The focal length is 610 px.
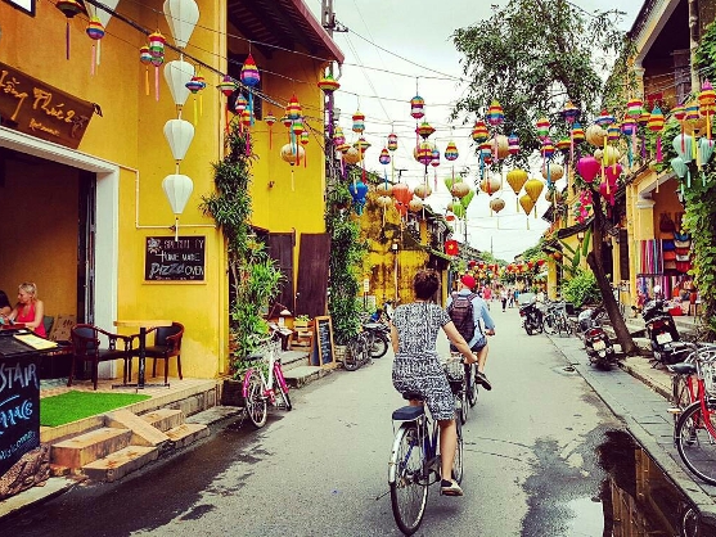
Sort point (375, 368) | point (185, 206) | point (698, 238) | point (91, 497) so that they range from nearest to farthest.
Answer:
point (91, 497)
point (185, 206)
point (698, 238)
point (375, 368)

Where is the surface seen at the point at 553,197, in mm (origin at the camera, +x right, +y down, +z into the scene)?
(4316, -1577, 13508)

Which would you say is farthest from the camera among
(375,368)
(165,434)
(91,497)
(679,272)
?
(679,272)

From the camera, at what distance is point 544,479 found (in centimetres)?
556

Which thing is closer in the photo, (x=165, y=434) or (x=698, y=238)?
(x=165, y=434)

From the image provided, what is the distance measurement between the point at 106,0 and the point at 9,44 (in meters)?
1.66

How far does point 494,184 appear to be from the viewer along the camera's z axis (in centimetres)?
1108

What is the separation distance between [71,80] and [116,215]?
197cm

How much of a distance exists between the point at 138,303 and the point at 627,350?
33.2 ft

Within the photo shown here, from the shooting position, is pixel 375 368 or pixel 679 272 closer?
pixel 375 368

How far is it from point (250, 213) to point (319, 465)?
472cm

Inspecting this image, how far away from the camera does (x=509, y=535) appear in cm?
424

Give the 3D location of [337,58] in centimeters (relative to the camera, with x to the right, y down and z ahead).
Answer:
(-48, -493, 1431)

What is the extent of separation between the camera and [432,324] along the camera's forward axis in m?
4.63

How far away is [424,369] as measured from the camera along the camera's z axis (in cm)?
453

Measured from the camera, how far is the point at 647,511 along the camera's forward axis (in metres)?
4.77

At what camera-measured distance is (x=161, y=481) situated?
222 inches

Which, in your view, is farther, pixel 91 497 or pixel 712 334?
pixel 712 334

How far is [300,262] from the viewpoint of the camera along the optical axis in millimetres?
14118

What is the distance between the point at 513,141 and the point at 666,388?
449cm

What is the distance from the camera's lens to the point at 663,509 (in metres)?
4.82

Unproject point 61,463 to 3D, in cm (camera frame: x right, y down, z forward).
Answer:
(-279, 183, 571)

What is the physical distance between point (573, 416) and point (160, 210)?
6.80 meters
